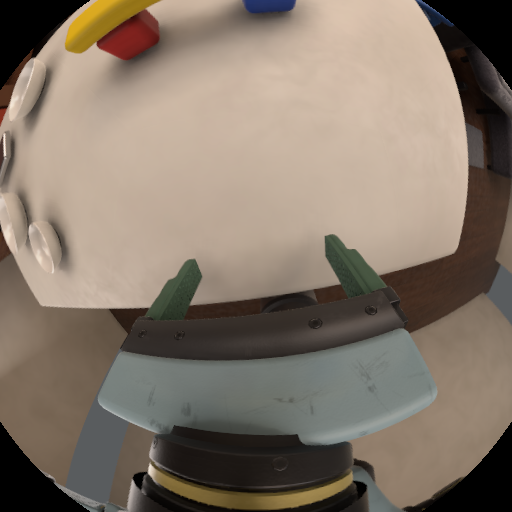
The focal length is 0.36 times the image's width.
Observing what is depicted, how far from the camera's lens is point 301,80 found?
108 mm

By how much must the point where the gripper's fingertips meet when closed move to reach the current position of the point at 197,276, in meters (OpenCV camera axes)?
(-0.053, 0.017, 0.000)

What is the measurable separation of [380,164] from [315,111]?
0.273 feet

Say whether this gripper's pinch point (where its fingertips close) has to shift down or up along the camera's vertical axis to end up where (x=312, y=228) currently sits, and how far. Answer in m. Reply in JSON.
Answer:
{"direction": "up", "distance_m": 0.029}

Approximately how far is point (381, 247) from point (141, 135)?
294 mm

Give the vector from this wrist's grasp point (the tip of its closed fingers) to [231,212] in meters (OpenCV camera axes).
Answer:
(-0.027, -0.043, 0.021)

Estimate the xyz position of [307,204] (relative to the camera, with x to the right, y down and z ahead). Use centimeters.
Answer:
(4.9, -4.9, 16.6)

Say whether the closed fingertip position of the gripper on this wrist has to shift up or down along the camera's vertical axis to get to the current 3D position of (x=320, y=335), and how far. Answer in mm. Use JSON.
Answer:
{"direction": "down", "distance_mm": 24}

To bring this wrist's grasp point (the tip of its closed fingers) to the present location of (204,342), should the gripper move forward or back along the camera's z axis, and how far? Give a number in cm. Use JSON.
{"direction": "back", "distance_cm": 9.5}

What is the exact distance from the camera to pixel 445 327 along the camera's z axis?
129.1cm

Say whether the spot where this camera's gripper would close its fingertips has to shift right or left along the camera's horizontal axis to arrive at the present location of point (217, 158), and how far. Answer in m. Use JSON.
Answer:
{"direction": "left", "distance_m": 0.038}

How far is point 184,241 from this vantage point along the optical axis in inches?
7.47

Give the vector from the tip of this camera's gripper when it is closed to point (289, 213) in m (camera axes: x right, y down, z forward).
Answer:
(0.029, -0.042, 0.019)

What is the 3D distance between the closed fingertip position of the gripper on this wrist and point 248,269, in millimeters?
54

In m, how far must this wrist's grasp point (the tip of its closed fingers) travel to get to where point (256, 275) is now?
0.059

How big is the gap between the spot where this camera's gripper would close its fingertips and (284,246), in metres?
0.046

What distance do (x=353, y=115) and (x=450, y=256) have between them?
192.1 centimetres

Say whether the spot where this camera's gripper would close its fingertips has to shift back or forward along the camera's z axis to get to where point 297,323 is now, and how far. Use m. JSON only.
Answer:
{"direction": "back", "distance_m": 0.095}

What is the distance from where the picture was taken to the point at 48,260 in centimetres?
18.8

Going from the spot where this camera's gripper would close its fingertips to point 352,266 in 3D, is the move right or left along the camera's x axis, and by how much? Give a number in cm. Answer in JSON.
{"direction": "right", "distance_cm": 5.4}
